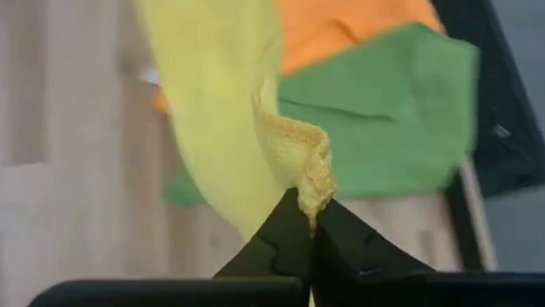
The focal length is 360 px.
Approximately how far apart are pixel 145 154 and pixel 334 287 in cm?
40.7

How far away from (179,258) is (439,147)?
34.4 centimetres

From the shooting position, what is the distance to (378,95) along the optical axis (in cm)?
47.2

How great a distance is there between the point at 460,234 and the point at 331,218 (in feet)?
1.464

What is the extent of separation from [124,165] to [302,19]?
0.302 meters

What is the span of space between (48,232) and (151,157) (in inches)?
5.60

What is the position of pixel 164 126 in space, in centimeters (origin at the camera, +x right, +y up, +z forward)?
(-13.6, 3.4, 45.3)

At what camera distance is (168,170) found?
44.3cm

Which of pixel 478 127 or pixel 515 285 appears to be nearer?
pixel 515 285

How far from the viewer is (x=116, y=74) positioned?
459 millimetres

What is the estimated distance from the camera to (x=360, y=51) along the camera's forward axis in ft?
1.551

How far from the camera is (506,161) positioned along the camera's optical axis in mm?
774

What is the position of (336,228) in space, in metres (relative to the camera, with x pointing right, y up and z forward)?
(0.014, -0.016, 0.079)

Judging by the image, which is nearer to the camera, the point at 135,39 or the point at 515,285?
the point at 515,285

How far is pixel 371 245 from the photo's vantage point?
2.79 inches

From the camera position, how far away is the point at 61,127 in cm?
43.9

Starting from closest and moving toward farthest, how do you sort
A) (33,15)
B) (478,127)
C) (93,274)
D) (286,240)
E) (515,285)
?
(515,285)
(286,240)
(93,274)
(33,15)
(478,127)

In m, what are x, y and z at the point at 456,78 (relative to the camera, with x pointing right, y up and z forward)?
(0.236, 0.096, 0.465)

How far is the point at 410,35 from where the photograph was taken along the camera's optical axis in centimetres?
47.1

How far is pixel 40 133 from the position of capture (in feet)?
1.428

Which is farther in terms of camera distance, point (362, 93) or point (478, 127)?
point (478, 127)

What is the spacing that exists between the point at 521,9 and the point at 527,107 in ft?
3.309

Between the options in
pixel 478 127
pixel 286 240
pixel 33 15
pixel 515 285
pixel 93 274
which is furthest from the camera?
pixel 478 127
